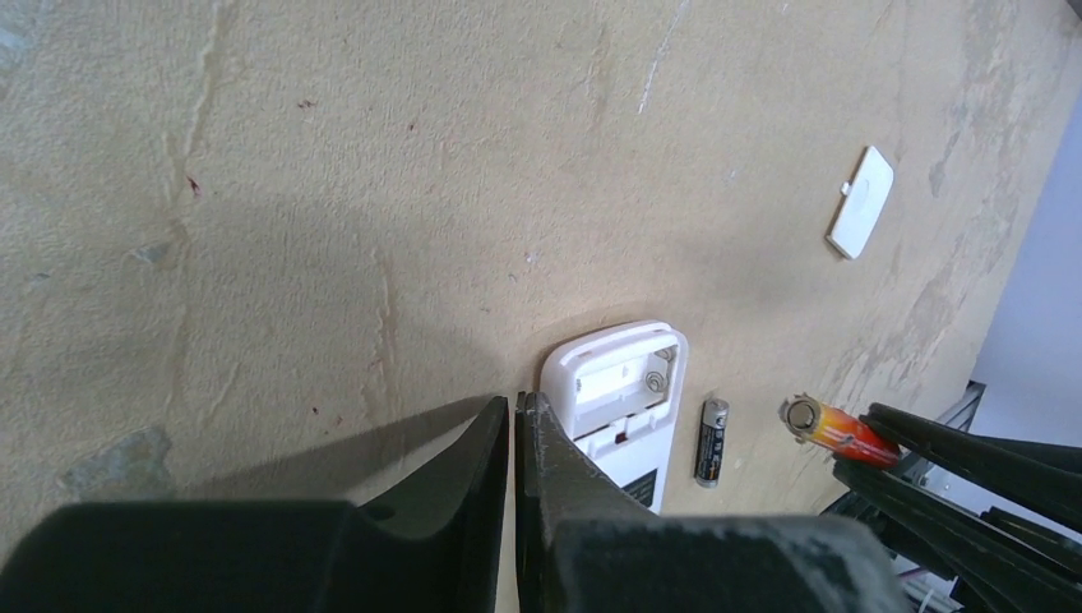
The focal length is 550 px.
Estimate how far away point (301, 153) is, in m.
0.103
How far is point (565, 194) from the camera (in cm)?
14.8
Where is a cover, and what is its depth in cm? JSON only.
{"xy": [861, 203], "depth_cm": 26.6}
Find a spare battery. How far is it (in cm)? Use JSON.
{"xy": [713, 439], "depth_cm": 23.6}
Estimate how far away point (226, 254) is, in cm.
10.0
